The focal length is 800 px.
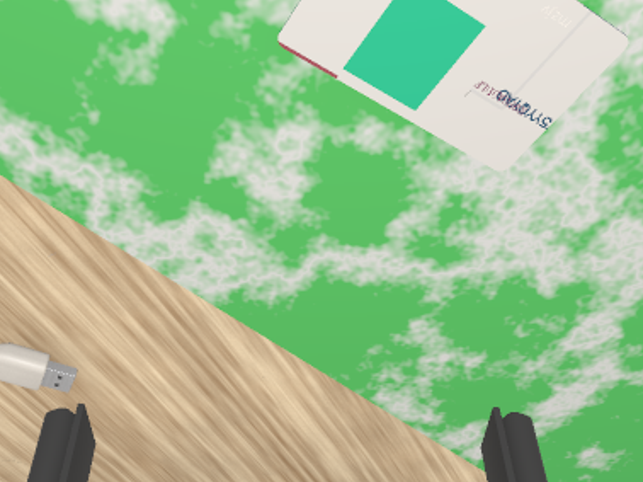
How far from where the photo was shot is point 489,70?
240mm

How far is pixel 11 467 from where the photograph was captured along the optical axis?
37.4 cm

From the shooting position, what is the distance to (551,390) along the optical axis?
339 mm

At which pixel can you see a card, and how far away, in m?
[448,29], 0.231 m

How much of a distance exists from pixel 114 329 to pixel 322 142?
0.392 feet

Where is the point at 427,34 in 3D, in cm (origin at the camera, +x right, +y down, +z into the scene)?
(3.0, -5.7, 23.2)

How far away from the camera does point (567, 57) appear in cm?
23.8

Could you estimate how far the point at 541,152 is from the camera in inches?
10.23

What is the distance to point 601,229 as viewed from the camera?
0.922 ft

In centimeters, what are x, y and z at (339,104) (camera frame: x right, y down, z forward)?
(0.5, -4.1, 24.7)

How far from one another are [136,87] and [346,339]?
5.11 inches

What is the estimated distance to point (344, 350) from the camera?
319 mm

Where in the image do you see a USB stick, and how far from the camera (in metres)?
(28,368), 0.312 metres

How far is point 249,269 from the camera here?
0.951 feet
